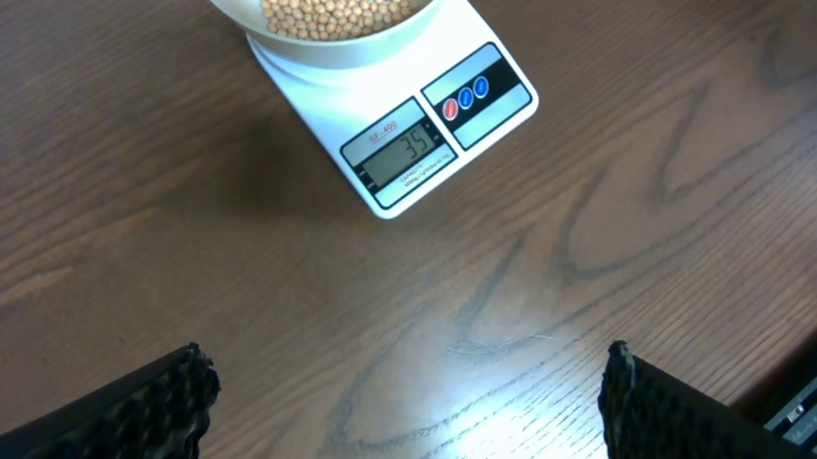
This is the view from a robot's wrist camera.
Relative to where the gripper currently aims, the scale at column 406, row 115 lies 0.4 cm left and 1.5 cm up.
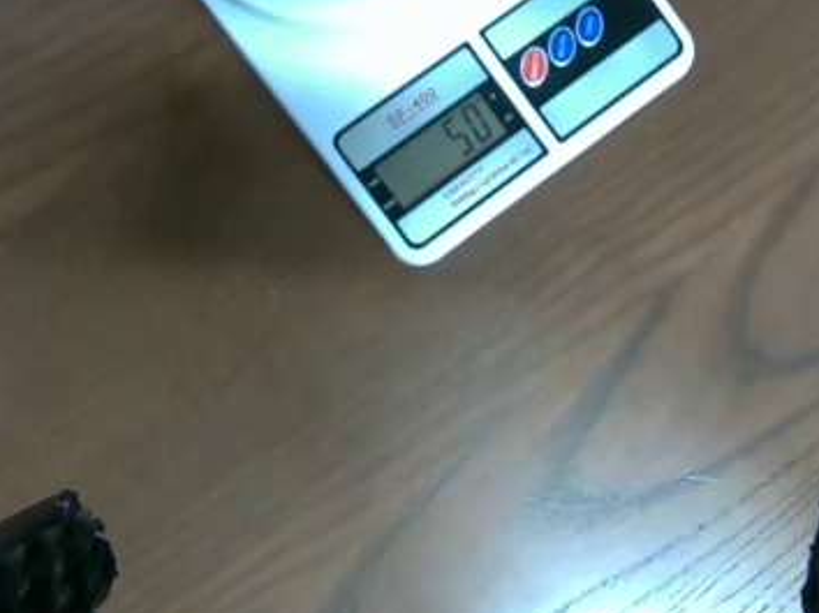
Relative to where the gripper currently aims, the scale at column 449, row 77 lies 0.6 cm left and 1.5 cm up.
